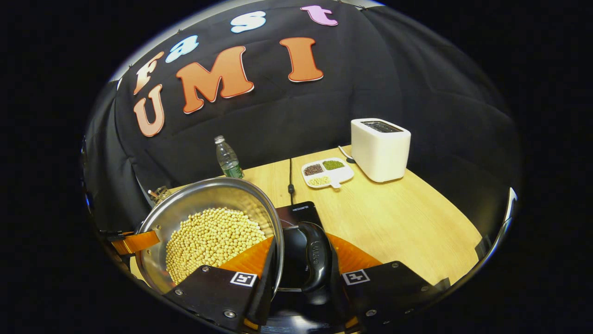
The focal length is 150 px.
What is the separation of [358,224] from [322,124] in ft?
1.782

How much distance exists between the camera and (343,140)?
29.07 inches

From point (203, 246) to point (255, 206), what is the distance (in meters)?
0.121

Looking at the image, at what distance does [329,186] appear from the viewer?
0.425m

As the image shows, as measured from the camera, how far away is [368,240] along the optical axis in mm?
238

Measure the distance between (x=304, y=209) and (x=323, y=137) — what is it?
0.511 meters

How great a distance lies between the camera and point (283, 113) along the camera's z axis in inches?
24.06

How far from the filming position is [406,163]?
0.336 metres

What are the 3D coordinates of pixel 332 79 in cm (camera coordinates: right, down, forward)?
(16.4, -47.4, 54.5)

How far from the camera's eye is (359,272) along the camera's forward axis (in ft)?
0.212

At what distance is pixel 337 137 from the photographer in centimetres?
72.1

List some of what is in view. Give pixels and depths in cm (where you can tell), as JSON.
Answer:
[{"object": "water bottle", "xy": [227, 160]}, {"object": "table", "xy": [394, 218], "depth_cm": 26.3}, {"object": "toaster", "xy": [380, 148], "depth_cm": 32.0}]

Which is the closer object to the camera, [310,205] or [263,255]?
[263,255]

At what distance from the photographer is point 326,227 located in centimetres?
29.8

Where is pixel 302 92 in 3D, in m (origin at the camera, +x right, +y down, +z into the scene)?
(0.025, -0.391, 0.567)

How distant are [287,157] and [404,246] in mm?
643

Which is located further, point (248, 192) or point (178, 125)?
point (178, 125)

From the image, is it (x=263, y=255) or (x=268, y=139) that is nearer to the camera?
(x=263, y=255)
